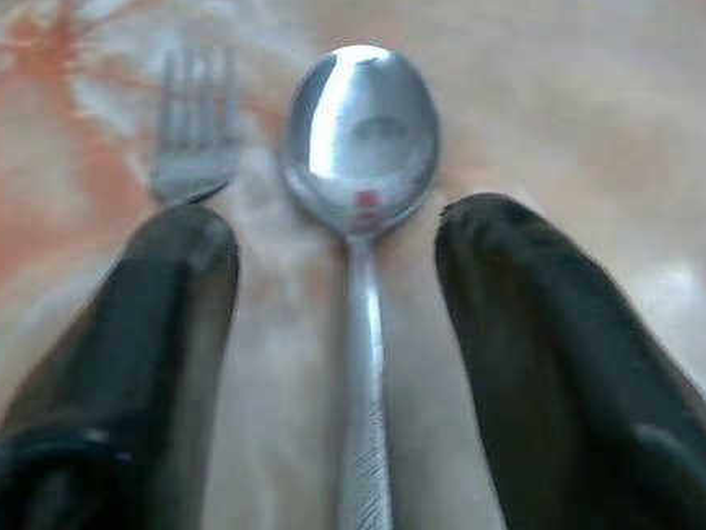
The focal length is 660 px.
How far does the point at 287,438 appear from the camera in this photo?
11.6cm

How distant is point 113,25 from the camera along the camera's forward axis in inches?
8.13

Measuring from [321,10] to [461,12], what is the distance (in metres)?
0.04

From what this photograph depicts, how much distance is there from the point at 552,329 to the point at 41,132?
15.7cm

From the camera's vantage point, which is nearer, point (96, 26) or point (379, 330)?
point (379, 330)

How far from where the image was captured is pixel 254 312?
133mm

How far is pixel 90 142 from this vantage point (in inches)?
6.75

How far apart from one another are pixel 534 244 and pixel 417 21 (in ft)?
0.45

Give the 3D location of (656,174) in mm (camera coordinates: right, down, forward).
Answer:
(69, -20, 155)

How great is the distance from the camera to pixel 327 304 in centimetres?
13.2

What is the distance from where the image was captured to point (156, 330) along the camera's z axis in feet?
0.21

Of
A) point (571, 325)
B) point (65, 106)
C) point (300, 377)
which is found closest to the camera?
point (571, 325)

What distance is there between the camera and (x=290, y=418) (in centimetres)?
11.9

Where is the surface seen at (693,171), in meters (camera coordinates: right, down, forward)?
(0.077, -0.021, 0.155)

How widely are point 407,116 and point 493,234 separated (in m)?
0.08

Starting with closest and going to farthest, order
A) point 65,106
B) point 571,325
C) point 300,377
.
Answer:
point 571,325
point 300,377
point 65,106

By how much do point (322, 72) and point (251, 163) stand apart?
0.03 m

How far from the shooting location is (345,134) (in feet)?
0.50

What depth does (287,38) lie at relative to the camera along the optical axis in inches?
7.61

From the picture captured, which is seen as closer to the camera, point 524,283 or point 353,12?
point 524,283

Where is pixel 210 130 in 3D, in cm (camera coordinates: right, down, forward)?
(-3.6, -3.4, 16.7)

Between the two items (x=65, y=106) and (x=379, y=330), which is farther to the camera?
(x=65, y=106)

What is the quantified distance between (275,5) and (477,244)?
14.7cm
